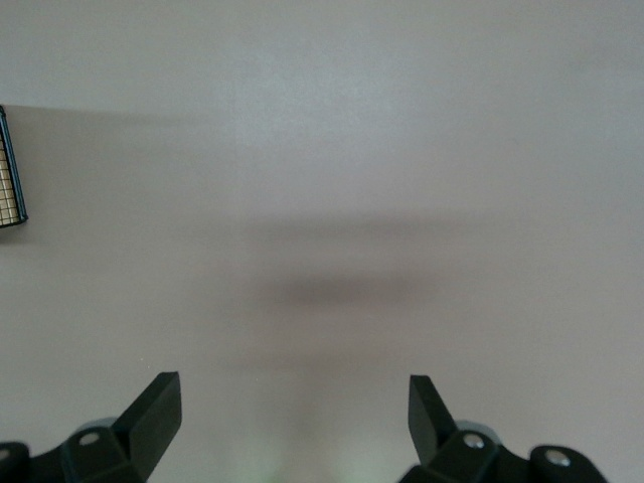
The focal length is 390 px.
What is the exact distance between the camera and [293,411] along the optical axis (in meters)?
0.612

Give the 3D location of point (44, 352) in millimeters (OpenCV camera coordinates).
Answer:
(-430, 169, 593)

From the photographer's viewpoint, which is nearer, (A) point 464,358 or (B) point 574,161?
(B) point 574,161

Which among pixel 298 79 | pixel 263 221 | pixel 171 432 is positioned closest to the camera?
pixel 171 432

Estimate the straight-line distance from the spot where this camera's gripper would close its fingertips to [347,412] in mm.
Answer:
496

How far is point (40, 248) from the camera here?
0.555 meters

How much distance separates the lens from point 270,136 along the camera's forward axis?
0.517 m

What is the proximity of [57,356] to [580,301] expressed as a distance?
31.15 inches

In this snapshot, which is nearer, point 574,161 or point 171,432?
point 171,432

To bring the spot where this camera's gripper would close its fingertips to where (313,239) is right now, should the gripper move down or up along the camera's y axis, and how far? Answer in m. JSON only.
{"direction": "up", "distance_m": 0.064}

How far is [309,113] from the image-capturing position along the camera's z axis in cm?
50.9

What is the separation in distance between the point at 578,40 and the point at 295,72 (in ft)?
1.178

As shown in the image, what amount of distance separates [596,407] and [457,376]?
0.750 ft

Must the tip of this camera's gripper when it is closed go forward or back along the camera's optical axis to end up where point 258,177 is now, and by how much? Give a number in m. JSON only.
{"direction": "forward", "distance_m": 0.366}

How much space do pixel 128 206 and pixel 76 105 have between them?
146mm

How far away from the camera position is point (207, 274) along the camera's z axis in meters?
0.561

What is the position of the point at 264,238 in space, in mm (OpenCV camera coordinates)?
(-85, -6, 549)

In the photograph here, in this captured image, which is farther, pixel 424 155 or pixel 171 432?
pixel 424 155

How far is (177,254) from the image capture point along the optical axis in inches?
21.86

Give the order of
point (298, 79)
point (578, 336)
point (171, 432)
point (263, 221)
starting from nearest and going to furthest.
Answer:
point (171, 432) → point (298, 79) → point (263, 221) → point (578, 336)

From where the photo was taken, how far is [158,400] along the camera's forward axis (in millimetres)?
128

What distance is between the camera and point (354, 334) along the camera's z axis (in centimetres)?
58.1

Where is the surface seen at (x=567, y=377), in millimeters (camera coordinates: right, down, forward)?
(374, 208, 594)

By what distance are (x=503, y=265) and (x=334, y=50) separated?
0.373m

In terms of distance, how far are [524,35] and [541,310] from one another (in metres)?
0.376

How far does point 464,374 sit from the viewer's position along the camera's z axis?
23.42 inches

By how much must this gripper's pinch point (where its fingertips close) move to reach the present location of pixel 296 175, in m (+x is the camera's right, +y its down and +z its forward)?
(-0.027, -0.151, 0.364)
